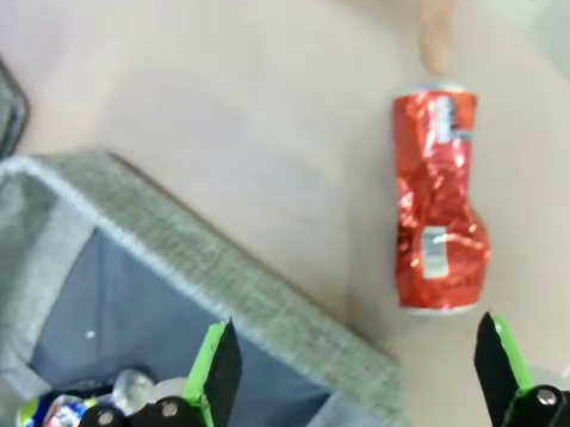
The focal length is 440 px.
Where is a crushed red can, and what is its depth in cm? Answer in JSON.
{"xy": [441, 248], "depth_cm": 23.5}
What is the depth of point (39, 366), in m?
0.29
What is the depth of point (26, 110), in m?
0.27
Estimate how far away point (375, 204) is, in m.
0.28
